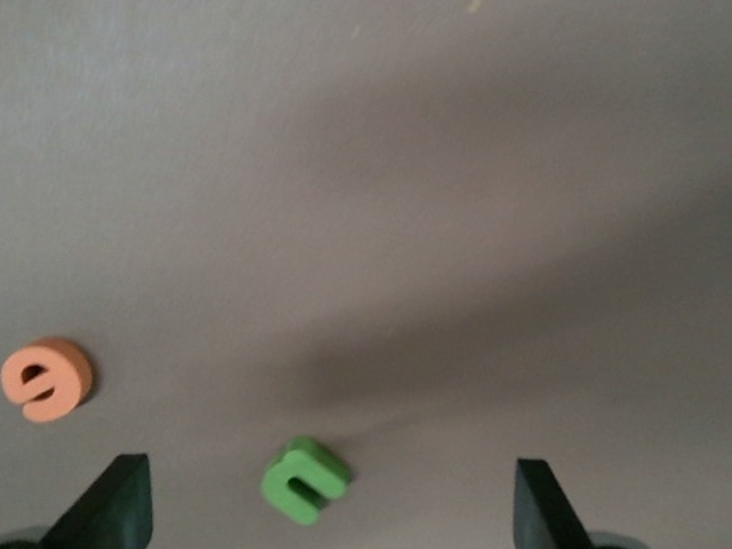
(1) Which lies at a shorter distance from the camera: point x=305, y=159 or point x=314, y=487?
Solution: point x=305, y=159
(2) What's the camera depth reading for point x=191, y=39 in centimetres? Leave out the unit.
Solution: 17.3
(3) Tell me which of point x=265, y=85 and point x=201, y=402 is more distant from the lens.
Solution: point x=201, y=402
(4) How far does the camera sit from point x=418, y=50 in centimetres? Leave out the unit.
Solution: 17.2
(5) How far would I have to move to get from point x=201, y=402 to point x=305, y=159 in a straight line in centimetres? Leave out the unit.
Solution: 8.9
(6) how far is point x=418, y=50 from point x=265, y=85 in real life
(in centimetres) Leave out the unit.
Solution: 4.5
